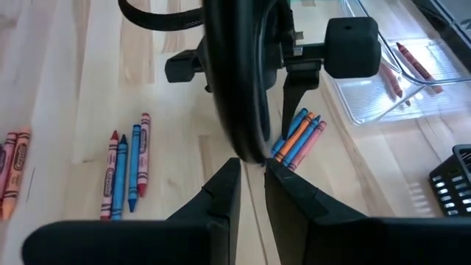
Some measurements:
If a scanner moves across this frame right to left, which of the pink-red crayon at x=306, y=148 or the blue crayon at x=136, y=128 gets scanned earlier?
The pink-red crayon.
If the blue crayon at x=136, y=128 is to end up where the pink-red crayon at x=306, y=148 is now, must it go right or left in the camera view?
Right.
If the orange crayon at x=17, y=169 were slid sideways to the farther side edge of the photo, which edge would it reach, right or left?
Right.
